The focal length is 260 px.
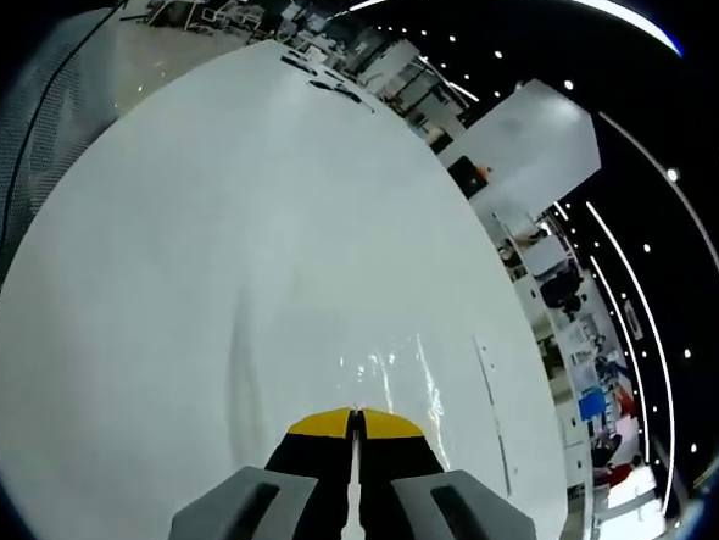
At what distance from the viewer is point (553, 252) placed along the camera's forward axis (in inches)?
77.09

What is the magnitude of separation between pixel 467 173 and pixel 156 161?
9.294 ft

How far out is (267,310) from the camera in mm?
185

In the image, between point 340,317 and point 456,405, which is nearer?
point 340,317

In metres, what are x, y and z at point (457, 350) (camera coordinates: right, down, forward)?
(0.142, 0.114, 0.337)

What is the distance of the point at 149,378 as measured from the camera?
0.101 metres

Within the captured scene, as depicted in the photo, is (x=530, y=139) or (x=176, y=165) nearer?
(x=176, y=165)

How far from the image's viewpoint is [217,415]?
0.118m

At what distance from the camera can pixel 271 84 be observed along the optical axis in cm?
46.0

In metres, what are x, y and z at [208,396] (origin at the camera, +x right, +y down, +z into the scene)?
(-0.090, 0.075, 0.121)

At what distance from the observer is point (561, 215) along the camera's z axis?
457.2 centimetres

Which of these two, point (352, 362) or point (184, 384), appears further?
point (352, 362)

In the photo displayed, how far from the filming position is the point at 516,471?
0.280 m

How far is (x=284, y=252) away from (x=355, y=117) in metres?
0.652

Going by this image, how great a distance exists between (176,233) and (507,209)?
10.613 ft

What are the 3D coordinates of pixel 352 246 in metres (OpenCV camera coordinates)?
(-0.008, -0.027, 0.303)

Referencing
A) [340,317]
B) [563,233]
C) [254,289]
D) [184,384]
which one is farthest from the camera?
[563,233]

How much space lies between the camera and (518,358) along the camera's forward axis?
0.525 metres

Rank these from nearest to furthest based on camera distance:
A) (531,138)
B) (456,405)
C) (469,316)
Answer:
(456,405) → (469,316) → (531,138)

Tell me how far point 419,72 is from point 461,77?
103.4 centimetres

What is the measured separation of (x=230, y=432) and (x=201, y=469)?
33mm

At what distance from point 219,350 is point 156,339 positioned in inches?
1.73

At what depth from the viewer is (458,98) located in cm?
507.4
